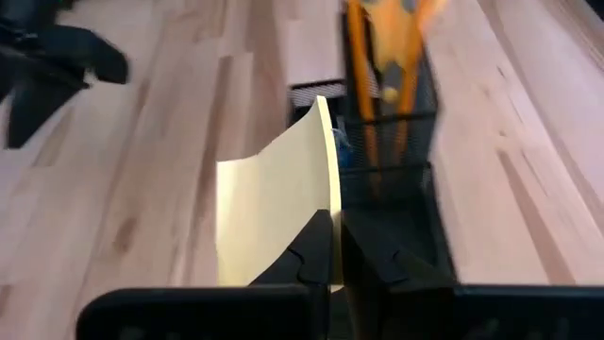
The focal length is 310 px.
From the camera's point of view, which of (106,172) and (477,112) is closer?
(477,112)

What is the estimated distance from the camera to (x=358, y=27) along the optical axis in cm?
20.6

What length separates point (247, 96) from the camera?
1.097 ft

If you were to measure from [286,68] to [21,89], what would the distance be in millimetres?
233

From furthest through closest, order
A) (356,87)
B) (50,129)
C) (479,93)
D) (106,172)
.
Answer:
(50,129), (106,172), (479,93), (356,87)

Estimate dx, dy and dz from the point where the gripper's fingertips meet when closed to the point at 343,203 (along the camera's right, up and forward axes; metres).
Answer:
(0.018, -0.008, 0.142)

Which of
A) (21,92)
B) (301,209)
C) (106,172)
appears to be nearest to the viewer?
(301,209)

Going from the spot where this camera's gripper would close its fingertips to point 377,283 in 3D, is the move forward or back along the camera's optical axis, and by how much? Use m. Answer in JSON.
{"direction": "back", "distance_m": 0.048}

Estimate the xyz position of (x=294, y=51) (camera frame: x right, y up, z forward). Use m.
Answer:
(-0.015, 0.139, 0.357)

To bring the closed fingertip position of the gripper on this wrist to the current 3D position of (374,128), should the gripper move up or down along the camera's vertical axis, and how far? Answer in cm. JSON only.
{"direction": "up", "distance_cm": 4.2}

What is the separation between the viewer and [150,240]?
0.878 ft

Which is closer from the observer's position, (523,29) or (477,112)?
(477,112)

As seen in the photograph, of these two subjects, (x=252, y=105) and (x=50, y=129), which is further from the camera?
(x=50, y=129)

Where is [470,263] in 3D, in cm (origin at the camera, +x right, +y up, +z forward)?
(11.4, -6.5, 21.3)

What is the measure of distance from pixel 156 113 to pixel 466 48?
343 mm

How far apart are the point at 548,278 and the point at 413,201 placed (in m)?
0.10

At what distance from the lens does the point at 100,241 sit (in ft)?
0.91

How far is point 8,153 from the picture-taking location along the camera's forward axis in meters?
0.36

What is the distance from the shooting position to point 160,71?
38.5cm

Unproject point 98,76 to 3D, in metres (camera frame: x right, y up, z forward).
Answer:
(-0.181, 0.081, 0.263)

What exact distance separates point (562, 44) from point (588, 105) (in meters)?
0.07

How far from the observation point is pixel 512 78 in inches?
11.09

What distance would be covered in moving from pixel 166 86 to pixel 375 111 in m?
0.28

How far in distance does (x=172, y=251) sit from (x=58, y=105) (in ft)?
0.49

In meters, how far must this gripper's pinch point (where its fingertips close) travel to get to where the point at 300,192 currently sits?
0.03

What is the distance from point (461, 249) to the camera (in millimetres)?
218

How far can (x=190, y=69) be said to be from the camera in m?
0.38
